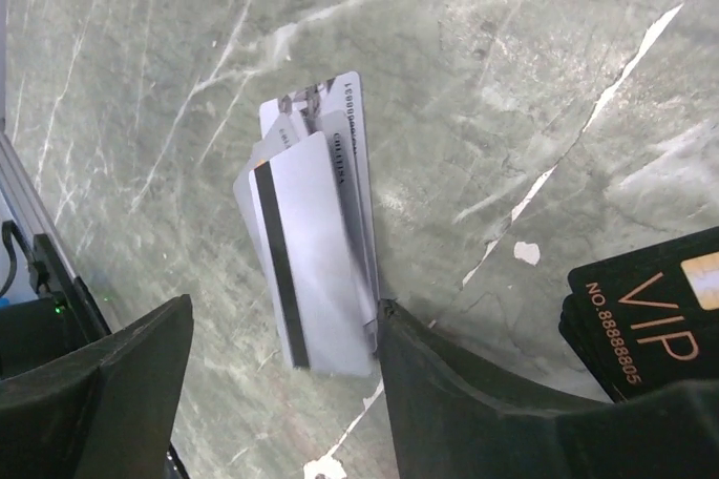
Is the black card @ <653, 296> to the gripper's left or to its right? right
